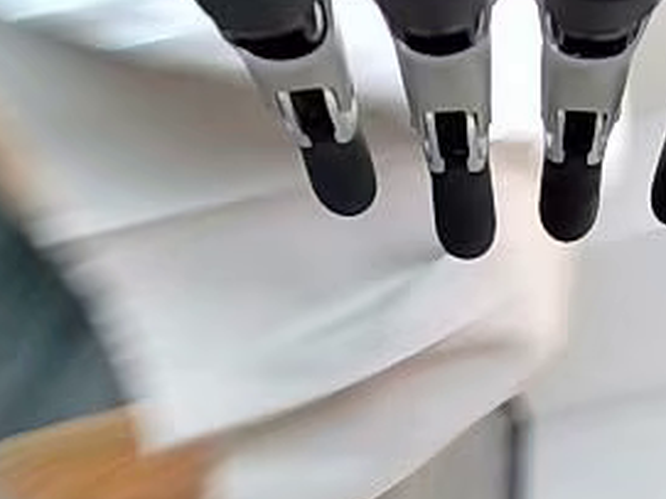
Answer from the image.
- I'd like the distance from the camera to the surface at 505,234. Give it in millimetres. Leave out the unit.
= 493
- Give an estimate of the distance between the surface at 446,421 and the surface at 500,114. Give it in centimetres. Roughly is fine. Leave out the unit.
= 25
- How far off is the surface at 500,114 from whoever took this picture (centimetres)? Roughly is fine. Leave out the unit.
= 44
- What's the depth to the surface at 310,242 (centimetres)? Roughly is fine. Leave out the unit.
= 51
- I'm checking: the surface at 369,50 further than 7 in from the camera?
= yes
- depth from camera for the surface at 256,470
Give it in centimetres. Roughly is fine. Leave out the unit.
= 64
